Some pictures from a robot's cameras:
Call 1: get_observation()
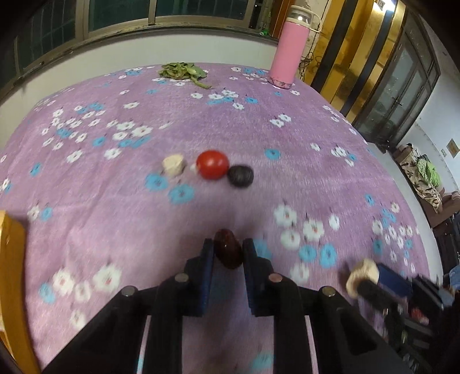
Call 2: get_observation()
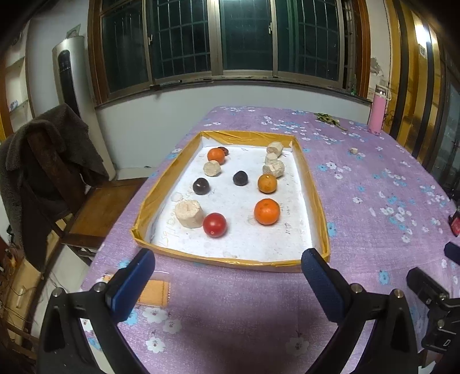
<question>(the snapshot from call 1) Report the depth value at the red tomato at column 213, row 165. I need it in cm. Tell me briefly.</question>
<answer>Maybe 15.3 centimeters.</answer>
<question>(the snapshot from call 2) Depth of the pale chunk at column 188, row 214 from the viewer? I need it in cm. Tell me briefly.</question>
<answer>21.6 centimeters.</answer>
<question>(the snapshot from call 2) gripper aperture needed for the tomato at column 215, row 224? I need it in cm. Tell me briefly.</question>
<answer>Roughly 2.9 centimeters.</answer>
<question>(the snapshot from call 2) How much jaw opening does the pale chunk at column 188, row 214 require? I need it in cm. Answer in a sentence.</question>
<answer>My estimate is 3.3 centimeters.</answer>
